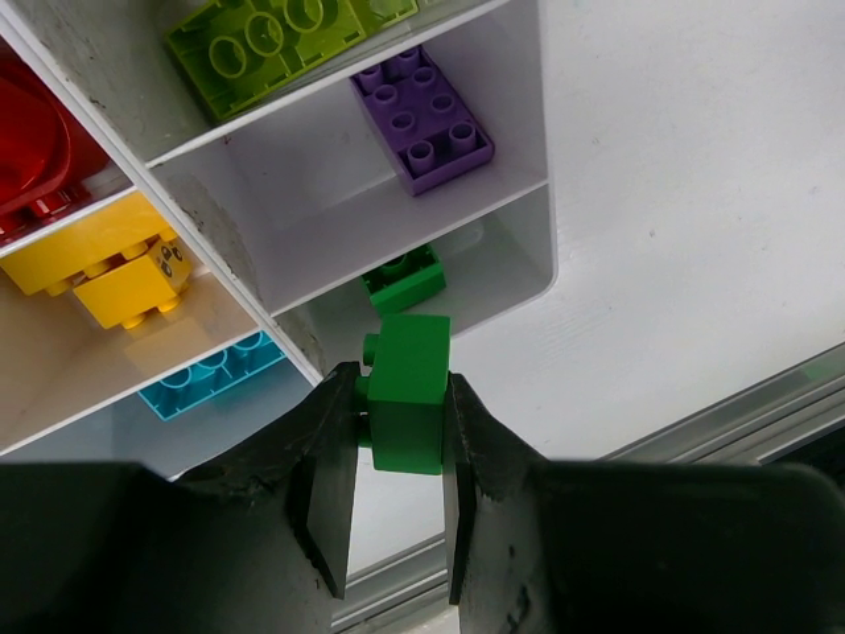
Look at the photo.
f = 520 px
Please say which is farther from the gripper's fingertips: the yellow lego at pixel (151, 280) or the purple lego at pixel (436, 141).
the yellow lego
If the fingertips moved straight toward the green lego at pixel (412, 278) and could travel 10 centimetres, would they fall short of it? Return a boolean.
false
